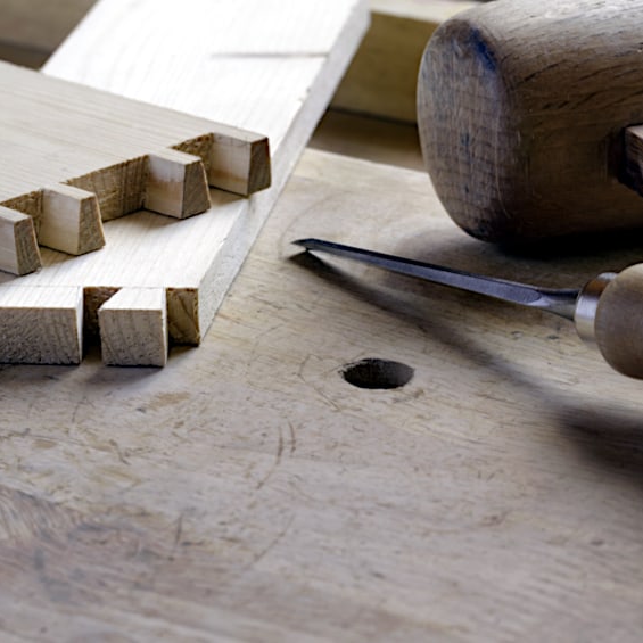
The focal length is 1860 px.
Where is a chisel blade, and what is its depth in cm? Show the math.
Pixel: (458, 278)
Endpoints: (294, 241), (574, 305)
Apparent span = √((574 - 294)² + (305 - 241)²) = 287 px
True span ≈ 8.8 cm
Distance = focal length · true span / apparent span = 1860 · 8.8 / 287 = 57.0 cm
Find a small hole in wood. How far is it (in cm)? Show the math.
Pixel: (377, 373)
Endpoints: (340, 372), (412, 374)
Apparent span = √((412 - 340)² + (374 - 372)²) = 72 px
True span ≈ 2.2 cm
Distance = focal length · true span / apparent span = 1860 · 2.2 / 72 = 56.8 cm
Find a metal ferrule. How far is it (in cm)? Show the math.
Pixel: (591, 306)
Endpoints: (582, 339), (601, 273)
Apparent span = √((601 - 582)² + (339 - 273)²) = 69 px
True span ≈ 1.9 cm
Distance = focal length · true span / apparent span = 1860 · 1.9 / 69 = 51.2 cm
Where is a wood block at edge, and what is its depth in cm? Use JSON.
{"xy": [22, 324], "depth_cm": 55.5}
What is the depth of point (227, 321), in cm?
58.2
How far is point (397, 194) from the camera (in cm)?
67.6
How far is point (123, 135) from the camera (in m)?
0.619
